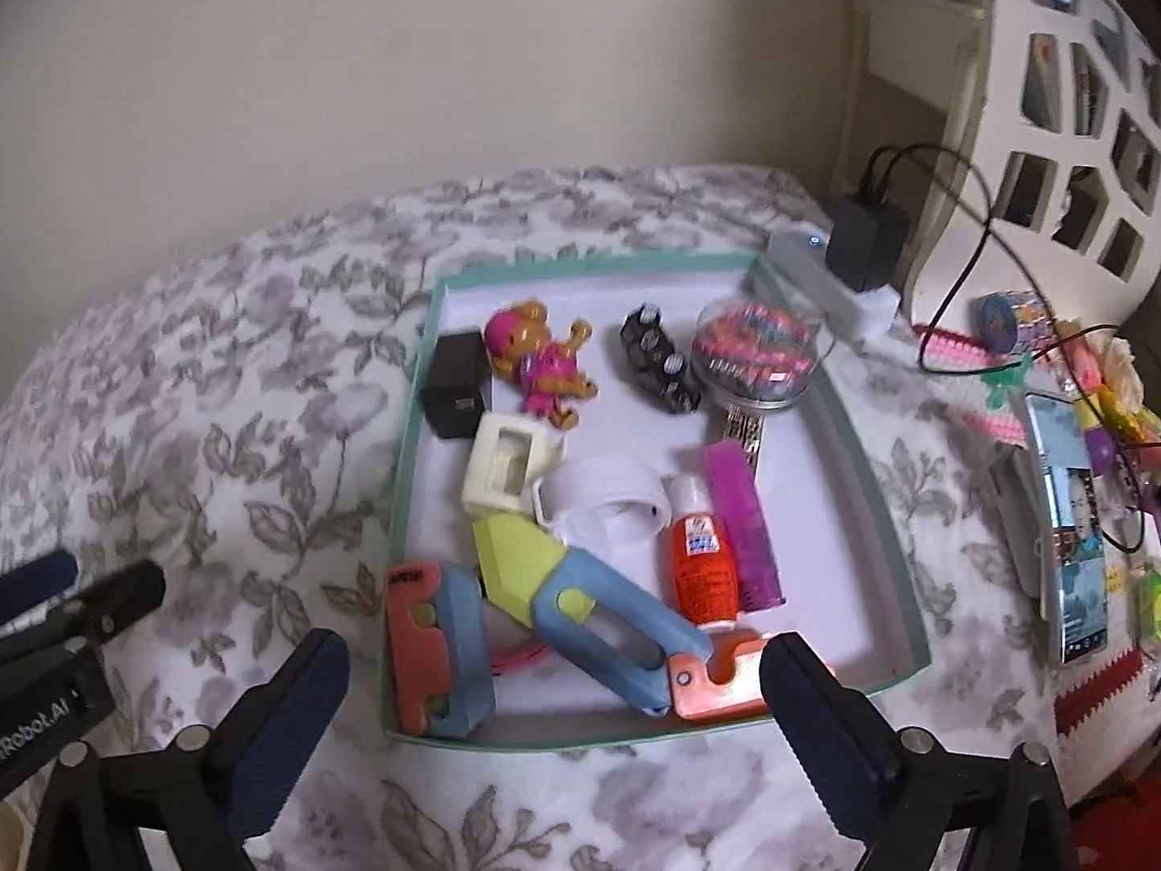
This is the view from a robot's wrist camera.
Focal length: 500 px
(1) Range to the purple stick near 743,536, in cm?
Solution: 20.9 cm
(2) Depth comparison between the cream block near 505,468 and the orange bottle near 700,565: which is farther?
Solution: The cream block
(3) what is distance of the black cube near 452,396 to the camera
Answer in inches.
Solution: 9.8 in
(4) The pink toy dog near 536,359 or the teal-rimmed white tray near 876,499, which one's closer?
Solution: The teal-rimmed white tray
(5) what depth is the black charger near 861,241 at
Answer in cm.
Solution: 25.3 cm
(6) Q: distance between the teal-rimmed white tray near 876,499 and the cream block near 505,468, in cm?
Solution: 18.1 cm
